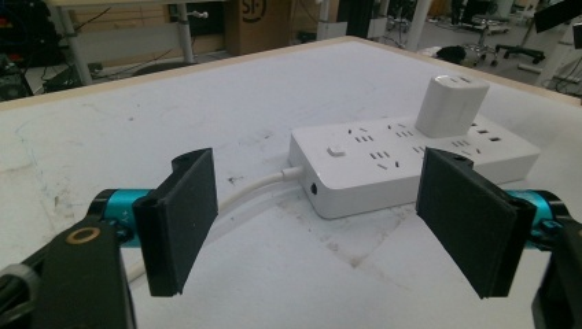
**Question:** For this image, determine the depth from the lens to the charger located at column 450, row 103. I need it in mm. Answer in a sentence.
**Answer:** The charger located at column 450, row 103 has a depth from the camera of 252 millimetres.

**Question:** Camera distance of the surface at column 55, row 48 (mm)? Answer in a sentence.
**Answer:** The picture puts the surface at column 55, row 48 at a depth of 2135 millimetres.

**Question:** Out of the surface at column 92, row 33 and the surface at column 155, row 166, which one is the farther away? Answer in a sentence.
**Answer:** Comparing how far the surface at column 92, row 33 and the surface at column 155, row 166 are from the camera, the farther is the surface at column 92, row 33.

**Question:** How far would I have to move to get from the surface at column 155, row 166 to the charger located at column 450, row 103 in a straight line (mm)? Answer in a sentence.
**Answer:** A straight line from the surface at column 155, row 166 to the charger located at column 450, row 103 would be 259 millimetres long.

